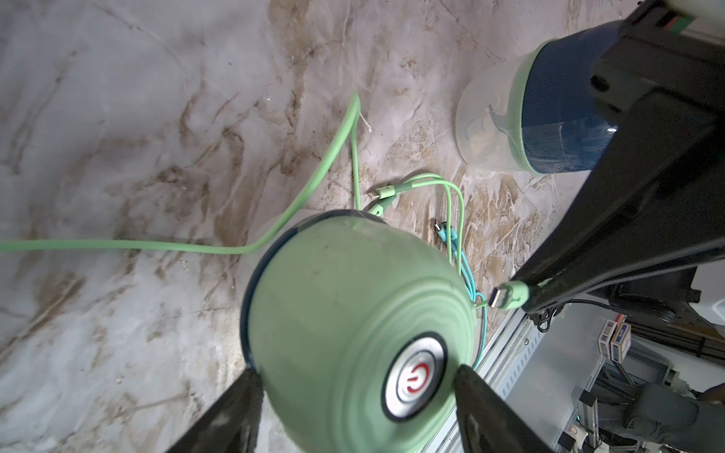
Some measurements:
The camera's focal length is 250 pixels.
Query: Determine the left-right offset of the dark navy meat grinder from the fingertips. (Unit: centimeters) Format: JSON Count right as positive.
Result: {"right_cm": 12.6}
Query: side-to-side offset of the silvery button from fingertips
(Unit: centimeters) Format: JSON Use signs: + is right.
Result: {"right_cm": 1.7}
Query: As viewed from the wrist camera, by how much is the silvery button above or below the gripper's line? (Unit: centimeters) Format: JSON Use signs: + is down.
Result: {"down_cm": -1.6}
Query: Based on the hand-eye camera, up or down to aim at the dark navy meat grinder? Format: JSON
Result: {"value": "up"}
